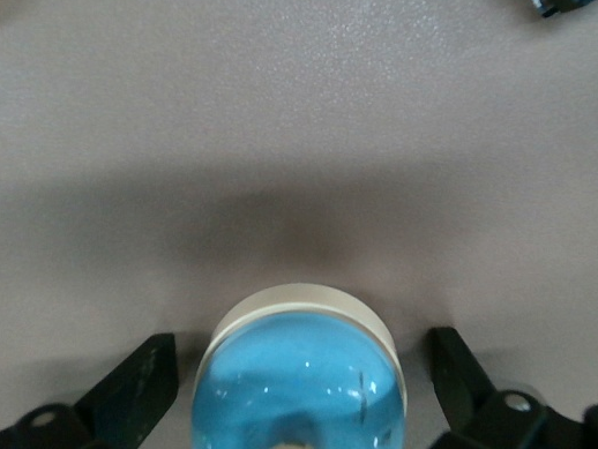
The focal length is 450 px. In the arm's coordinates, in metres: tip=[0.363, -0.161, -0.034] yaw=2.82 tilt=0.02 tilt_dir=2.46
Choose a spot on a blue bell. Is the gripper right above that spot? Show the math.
Blue bell: at (297, 374)
Spot straight below the gripper: (303, 336)
Gap right in the image ≈ 0.000 m
Gap up in the image ≈ 0.015 m (measured in the arm's xy plane; from this camera angle, the point appears below the landing spot)
Image right, in the arm's axes = (cos(yaw), sin(yaw)) = (cos(2.82), sin(2.82)) = (-0.949, 0.316)
Image up, in the arm's axes = (-sin(yaw), cos(yaw)) = (-0.316, -0.949)
Move = gap right × image right + gap up × image up = 0.000 × (-0.949, 0.316) + 0.015 × (-0.316, -0.949) = (-0.005, -0.014) m
Goal = tip + move = (0.363, -0.161) + (-0.005, -0.014) = (0.358, -0.175) m
Length of the move = √((-0.005)² + (-0.014)²) = 0.015 m
Lined up (within 0.02 m)? 0.015 < 0.02, so yes
